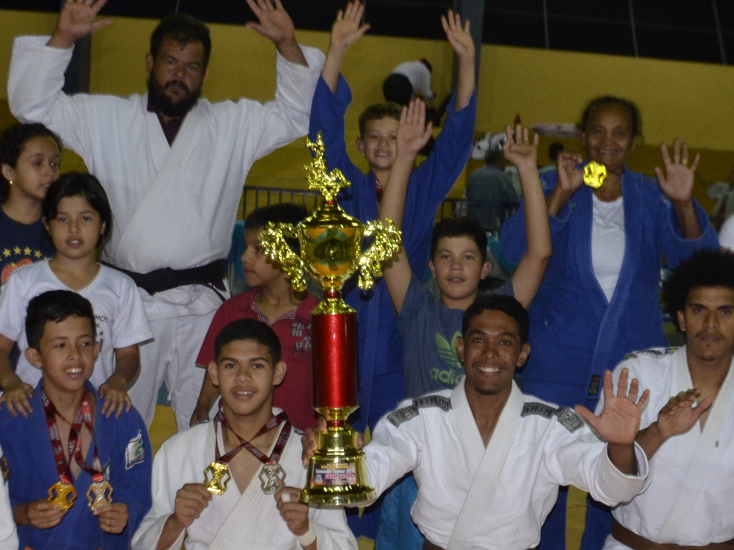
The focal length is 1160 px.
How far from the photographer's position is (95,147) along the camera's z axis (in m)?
4.57

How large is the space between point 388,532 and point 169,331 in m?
1.13

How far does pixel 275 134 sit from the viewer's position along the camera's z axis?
4659 millimetres

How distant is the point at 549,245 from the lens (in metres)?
4.31

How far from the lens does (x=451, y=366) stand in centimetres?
429

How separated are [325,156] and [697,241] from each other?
148 cm

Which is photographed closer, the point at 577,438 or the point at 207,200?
the point at 577,438

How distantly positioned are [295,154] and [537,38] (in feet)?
12.6

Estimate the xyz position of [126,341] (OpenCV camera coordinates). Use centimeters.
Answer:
(-84, 24, 419)

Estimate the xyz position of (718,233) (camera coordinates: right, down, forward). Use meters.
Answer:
(1.45, -0.17, 4.66)

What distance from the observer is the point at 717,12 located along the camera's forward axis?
56.4 ft

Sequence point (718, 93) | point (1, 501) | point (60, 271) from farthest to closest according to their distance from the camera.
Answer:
point (718, 93) > point (60, 271) > point (1, 501)

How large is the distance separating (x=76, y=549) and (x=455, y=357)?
147 cm

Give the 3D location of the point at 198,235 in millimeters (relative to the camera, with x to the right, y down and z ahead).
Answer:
(-625, -147, 4480)

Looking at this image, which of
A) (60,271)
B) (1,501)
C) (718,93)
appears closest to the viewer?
(1,501)

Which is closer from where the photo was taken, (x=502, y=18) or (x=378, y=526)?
(x=378, y=526)

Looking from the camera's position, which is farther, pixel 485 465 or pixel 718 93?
pixel 718 93

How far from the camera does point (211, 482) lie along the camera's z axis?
338 centimetres

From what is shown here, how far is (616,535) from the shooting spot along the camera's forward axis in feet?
13.1

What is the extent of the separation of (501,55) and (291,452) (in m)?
13.5

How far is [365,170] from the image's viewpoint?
5.05m

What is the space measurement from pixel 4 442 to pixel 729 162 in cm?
1455

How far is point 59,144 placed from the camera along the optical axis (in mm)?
4495
